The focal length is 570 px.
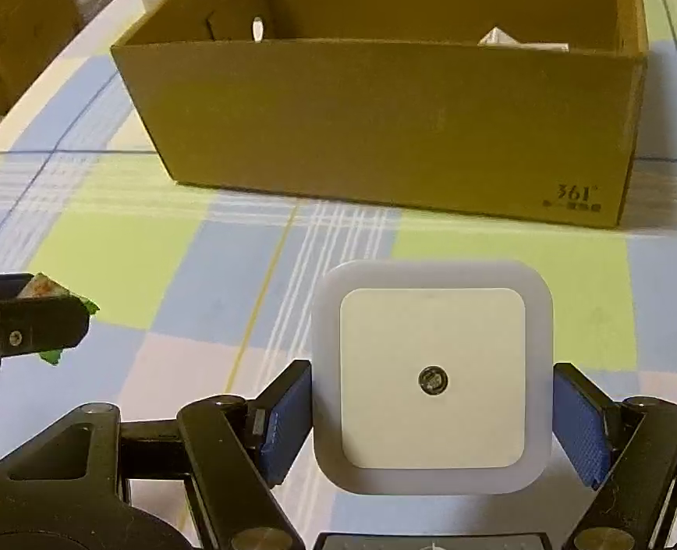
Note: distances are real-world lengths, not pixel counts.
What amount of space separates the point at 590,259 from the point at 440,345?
234 mm

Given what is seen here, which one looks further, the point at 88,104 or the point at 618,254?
the point at 88,104

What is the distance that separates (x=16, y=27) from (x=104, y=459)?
4.564 feet

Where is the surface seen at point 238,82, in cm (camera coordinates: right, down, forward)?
(-6.3, -11.5, 33.7)

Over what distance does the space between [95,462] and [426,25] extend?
494mm

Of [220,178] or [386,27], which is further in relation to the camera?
[386,27]

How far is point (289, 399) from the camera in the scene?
0.120 metres

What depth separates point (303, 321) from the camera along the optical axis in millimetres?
346

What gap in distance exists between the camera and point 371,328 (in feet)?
0.448

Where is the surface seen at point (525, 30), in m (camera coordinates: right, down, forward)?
(0.158, -0.212, 0.455)

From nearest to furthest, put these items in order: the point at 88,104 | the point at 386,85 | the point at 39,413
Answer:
the point at 386,85 → the point at 39,413 → the point at 88,104

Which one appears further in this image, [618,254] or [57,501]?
[618,254]

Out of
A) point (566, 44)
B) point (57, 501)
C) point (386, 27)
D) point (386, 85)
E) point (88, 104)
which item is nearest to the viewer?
point (57, 501)

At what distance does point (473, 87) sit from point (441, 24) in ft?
0.764

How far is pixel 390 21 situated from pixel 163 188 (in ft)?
0.826

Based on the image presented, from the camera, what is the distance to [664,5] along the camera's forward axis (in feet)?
1.607

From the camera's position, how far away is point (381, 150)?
0.346 m

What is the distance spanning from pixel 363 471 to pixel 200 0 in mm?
407

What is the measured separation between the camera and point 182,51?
0.332 meters

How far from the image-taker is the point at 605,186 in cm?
31.0

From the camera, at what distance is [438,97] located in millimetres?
298

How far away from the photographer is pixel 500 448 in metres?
0.130

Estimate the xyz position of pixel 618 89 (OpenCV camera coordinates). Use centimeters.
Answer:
(13.8, -9.2, 25.6)
